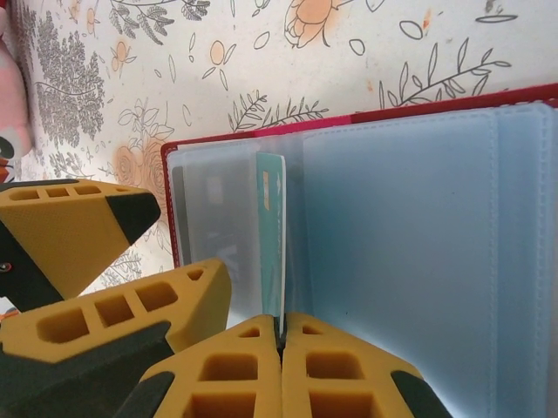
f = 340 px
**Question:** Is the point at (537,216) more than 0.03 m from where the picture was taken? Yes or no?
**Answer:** yes

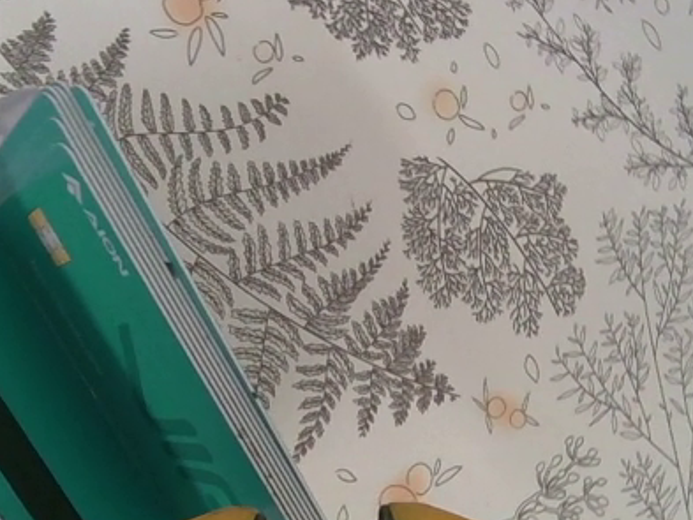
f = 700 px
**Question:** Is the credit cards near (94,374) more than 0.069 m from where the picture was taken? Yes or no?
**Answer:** yes

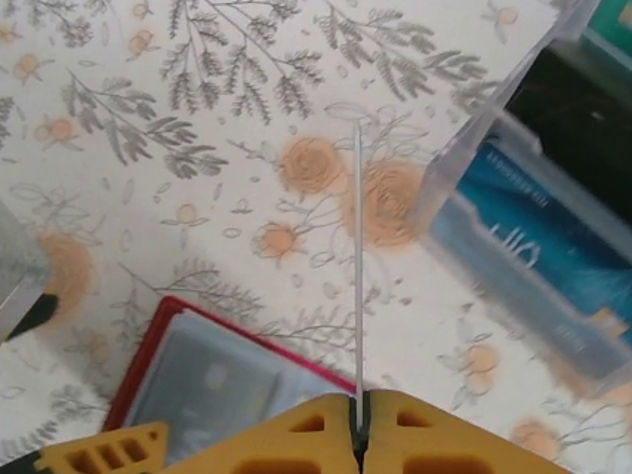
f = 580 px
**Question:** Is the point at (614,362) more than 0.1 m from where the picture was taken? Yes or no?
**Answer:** yes

